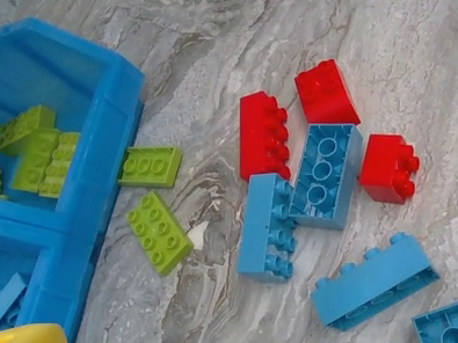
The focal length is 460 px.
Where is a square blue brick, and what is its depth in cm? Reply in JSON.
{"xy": [333, 150], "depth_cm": 29.5}
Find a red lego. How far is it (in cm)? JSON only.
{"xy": [322, 89], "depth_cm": 31.1}
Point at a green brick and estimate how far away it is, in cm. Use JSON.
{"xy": [166, 243], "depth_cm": 33.0}
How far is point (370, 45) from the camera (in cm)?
33.1
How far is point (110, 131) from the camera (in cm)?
36.5
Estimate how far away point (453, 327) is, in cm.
21.7
